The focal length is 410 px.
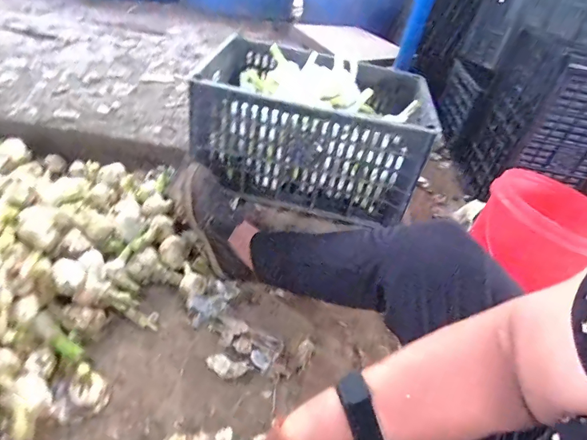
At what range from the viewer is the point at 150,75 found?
119.3 centimetres

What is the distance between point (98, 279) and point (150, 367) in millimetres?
163

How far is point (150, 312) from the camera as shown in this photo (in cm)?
71.2

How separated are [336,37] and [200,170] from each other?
3.723 feet

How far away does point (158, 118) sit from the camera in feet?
3.448

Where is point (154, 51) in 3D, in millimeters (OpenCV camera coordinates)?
(-472, -572, 1382)

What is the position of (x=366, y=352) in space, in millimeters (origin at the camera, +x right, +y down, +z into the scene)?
(127, 230, 706)

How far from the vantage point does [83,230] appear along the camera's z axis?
0.705 meters

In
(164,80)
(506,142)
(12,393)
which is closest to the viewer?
(12,393)

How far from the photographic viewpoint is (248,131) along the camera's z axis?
2.361ft

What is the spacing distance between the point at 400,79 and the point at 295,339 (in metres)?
0.571

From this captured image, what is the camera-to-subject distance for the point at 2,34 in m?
1.320

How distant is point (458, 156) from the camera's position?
1.149 metres

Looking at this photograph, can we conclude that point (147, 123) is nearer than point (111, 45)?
Yes

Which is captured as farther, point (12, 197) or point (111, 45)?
point (111, 45)

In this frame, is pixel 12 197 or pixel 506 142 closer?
pixel 12 197

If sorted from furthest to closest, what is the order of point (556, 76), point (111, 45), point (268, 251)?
1. point (111, 45)
2. point (556, 76)
3. point (268, 251)

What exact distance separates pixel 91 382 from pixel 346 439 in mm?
429

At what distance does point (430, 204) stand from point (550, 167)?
29.1 cm

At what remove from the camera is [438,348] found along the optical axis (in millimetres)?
309

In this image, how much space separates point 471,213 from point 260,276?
63.2 cm

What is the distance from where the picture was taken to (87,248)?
684mm

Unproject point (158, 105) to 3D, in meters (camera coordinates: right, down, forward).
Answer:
(-0.364, -0.310, 1.098)
